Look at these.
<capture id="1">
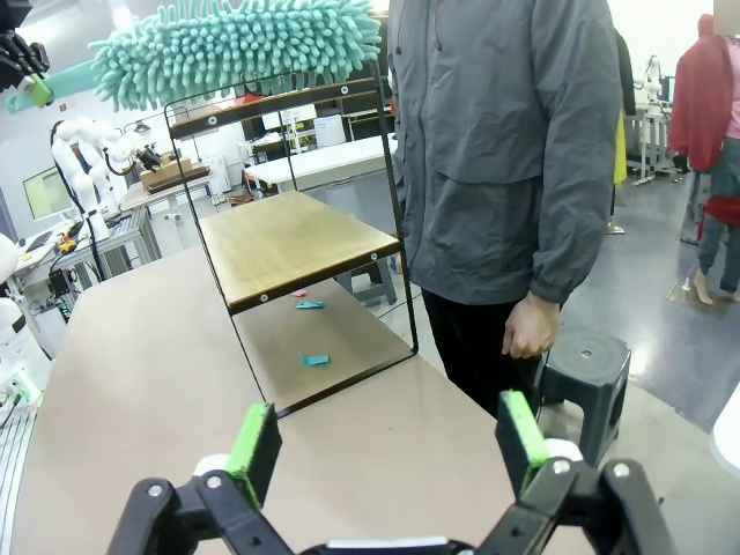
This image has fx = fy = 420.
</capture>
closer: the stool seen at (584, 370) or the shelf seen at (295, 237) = shelf
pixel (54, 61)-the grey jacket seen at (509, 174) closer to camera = grey jacket seen at (509, 174)
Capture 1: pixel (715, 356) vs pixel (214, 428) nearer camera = pixel (214, 428)
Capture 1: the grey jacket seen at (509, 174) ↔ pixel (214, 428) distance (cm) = 51
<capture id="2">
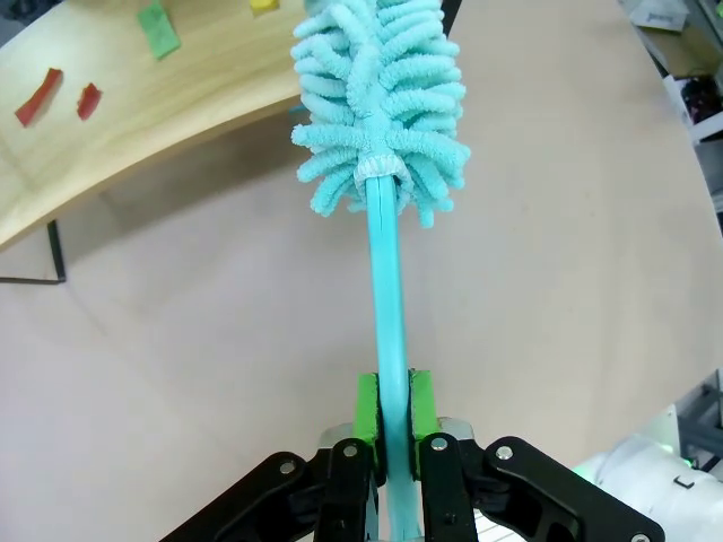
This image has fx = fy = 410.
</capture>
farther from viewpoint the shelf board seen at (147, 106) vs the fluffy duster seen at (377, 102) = shelf board
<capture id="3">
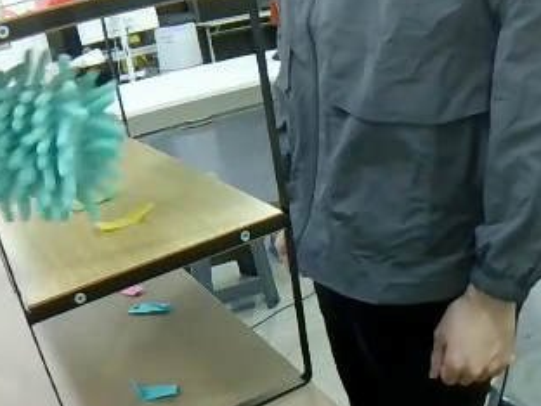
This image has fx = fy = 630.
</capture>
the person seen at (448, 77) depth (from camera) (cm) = 55
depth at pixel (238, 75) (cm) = 223
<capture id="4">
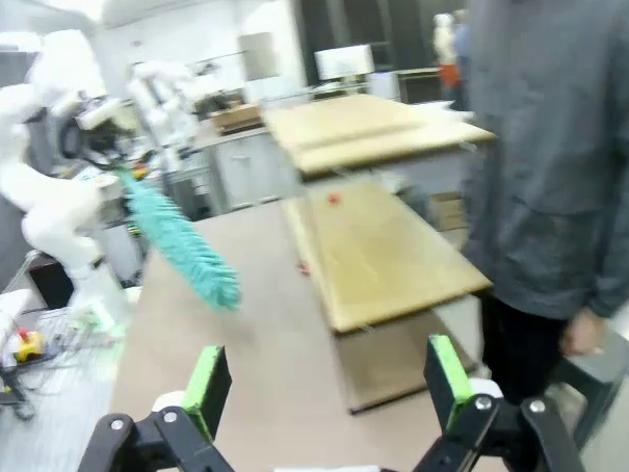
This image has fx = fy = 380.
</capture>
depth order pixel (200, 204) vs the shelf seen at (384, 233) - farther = pixel (200, 204)
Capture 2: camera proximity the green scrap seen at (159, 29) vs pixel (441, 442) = pixel (441, 442)
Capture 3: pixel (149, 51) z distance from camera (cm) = 554
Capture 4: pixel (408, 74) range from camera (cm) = 600
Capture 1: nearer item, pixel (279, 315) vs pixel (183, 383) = pixel (183, 383)
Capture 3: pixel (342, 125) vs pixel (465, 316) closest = pixel (465, 316)
